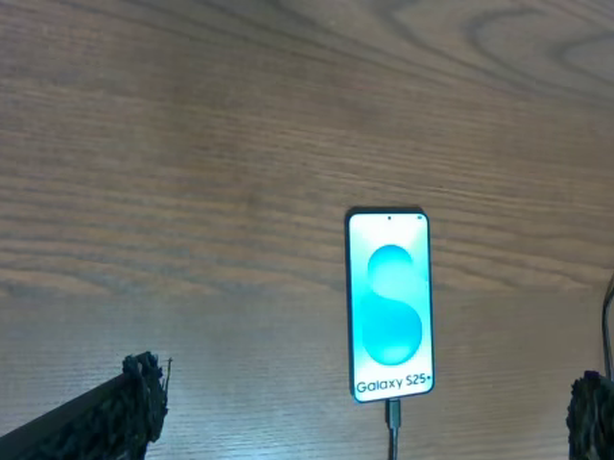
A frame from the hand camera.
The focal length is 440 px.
- What side-to-side motion aligns the claw with the phone (millimetres)?
- Maybe 22 millimetres right.
